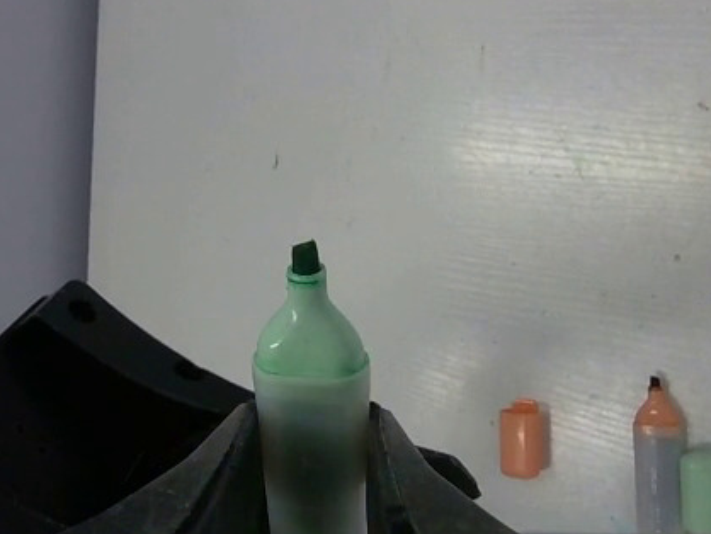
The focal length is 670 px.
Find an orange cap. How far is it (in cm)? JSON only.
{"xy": [523, 422], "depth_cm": 38.8}
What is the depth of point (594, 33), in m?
0.356
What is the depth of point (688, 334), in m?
0.347
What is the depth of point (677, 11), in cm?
33.2
